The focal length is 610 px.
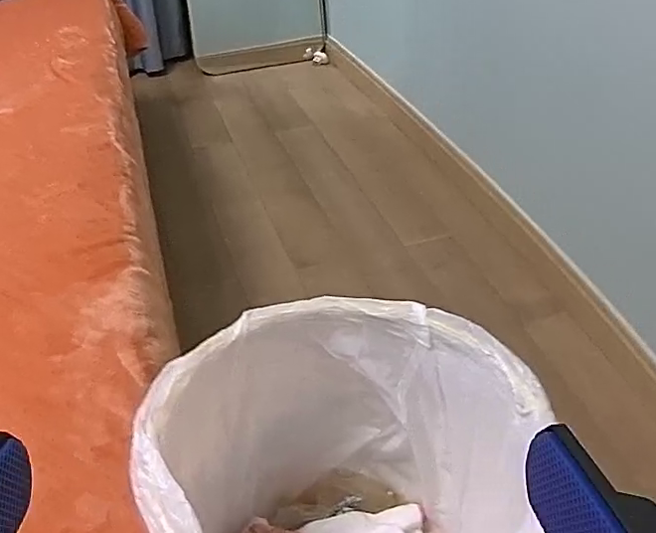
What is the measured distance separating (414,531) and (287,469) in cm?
12.2

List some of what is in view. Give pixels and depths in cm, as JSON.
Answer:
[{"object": "wood floor", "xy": [327, 196], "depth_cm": 144.9}, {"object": "bin", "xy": [337, 474], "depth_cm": 53.0}, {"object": "white bag", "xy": [476, 395], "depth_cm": 42.9}]

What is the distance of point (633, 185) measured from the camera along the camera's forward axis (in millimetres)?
963

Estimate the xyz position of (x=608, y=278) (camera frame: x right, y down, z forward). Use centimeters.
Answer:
(52.8, 2.3, 107.7)

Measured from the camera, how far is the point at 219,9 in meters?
2.032

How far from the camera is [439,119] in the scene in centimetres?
156.0

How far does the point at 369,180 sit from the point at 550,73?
0.546 meters

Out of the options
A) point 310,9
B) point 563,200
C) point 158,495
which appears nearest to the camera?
point 158,495

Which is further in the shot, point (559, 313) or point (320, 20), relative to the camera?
point (320, 20)

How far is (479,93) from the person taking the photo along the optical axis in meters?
1.347

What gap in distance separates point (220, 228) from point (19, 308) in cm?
88.8

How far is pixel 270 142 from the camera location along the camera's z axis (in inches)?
65.22

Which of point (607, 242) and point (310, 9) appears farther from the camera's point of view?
point (310, 9)

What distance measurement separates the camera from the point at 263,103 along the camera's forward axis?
1.845m

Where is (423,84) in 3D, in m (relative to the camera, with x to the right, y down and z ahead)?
(0.260, -0.484, 1.589)

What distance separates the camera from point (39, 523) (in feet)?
1.042

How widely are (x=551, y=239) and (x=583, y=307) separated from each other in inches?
6.83

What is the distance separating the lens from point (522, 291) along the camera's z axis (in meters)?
1.192
